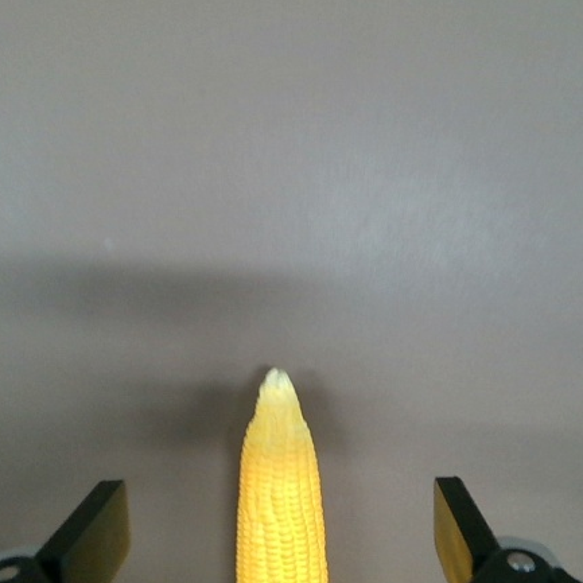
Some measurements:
(1) Give the depth of the corn at pixel 282,509 relative to the camera.
(A) 0.247 metres
(B) 0.142 metres
Solution: A
(2) What left-right and up-down translation of the end effector aligns it with the corn at pixel 282,509, leaving depth alone?
(A) 0.005 metres to the left, 0.051 metres up
(B) 0.005 metres to the left, 0.051 metres down
Solution: B
